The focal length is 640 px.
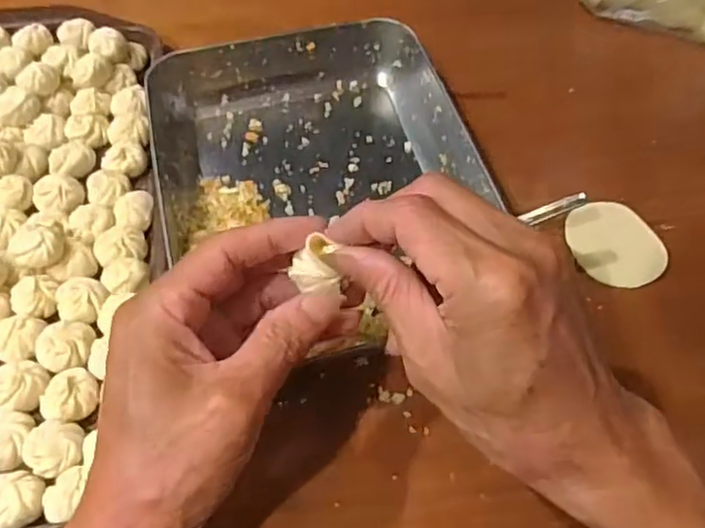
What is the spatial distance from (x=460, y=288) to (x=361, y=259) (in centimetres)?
5.6

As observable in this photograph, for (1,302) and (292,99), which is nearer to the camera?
(1,302)

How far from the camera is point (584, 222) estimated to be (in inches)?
16.84

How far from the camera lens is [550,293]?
22.6cm

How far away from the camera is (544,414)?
22.7 cm

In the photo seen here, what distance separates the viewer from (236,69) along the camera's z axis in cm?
47.2

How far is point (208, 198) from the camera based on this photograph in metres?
0.429

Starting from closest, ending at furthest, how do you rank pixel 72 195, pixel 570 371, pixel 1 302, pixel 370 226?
pixel 570 371
pixel 370 226
pixel 1 302
pixel 72 195

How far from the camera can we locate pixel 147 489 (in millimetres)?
236

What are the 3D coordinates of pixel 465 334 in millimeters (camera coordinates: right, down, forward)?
(40, 25, 226)

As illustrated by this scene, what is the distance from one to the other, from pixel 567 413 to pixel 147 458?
15.3 centimetres

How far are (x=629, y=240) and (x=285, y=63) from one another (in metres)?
0.275

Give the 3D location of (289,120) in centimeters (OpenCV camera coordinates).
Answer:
(-4.7, -10.7, 48.0)

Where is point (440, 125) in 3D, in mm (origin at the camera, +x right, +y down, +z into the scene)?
(61, -96, 442)

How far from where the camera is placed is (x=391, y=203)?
24.8 centimetres

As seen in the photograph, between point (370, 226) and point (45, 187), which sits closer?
point (370, 226)

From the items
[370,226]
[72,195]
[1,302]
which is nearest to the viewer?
[370,226]

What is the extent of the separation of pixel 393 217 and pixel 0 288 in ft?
0.829

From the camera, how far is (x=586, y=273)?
41.2 centimetres

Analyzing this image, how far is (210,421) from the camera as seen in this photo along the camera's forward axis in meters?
0.237

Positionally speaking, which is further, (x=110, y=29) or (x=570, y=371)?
(x=110, y=29)

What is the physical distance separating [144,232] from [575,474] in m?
0.291

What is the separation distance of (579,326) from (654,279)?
203mm
